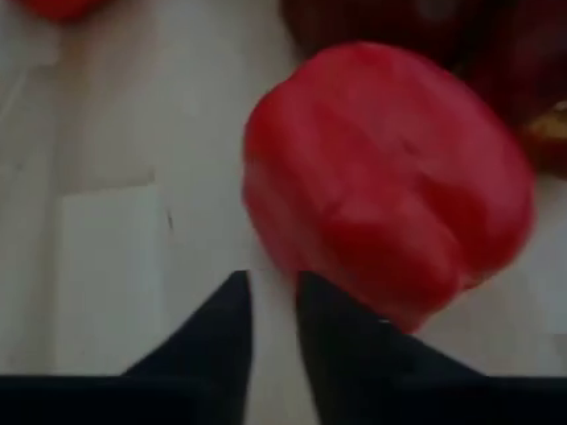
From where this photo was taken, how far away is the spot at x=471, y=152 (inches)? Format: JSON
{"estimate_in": 4.5}
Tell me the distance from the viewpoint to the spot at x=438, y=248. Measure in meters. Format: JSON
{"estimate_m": 0.106}
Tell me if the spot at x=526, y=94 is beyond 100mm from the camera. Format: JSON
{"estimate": true}
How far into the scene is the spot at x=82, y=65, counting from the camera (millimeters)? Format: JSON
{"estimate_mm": 209}
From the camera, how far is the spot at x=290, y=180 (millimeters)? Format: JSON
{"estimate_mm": 114}
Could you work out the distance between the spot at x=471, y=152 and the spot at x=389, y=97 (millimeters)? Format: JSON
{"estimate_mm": 26}
